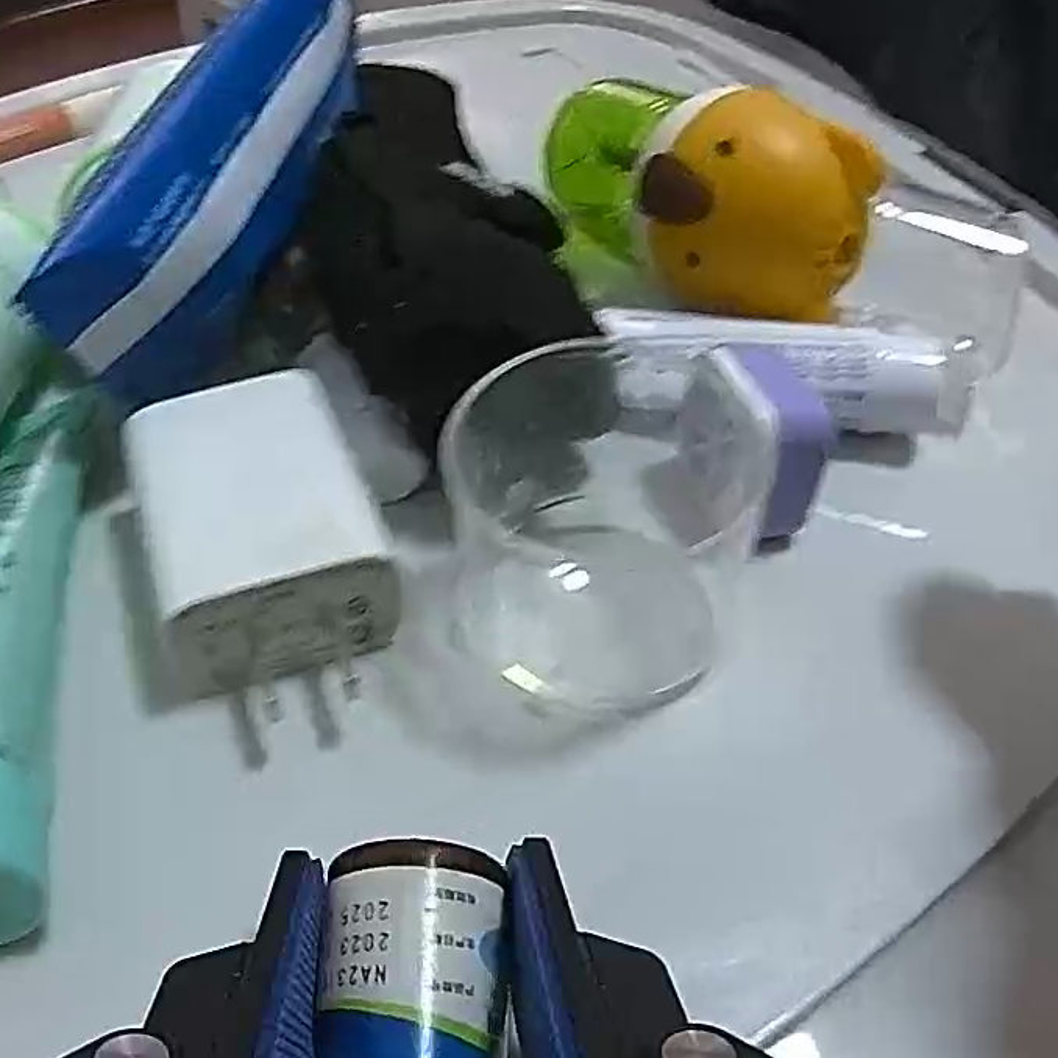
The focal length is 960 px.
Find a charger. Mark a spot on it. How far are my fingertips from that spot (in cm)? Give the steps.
Where the fingertips would meet: at (417, 899), depth ~ 13.1 cm
Charger: at (266, 542), depth ~ 14.8 cm
Ahead = object depth - fingertip depth = 14.8 - 13.1 = 1.7 cm
Right of the fingertips ~ -2.4 cm
Down from the fingertips ~ -5.1 cm
Straight-line distance = sqrt(ahead**2 + right**2 + down**2) = sqrt(1.7**2 + (-2.4)**2 + (-5.1)**2) = 5.9 cm
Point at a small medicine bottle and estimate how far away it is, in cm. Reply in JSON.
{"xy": [409, 1026], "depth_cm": 10.1}
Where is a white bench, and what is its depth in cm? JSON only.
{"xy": [960, 760], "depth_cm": 15.0}
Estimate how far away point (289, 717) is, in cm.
15.5
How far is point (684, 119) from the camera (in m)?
0.20
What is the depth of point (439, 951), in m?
0.11
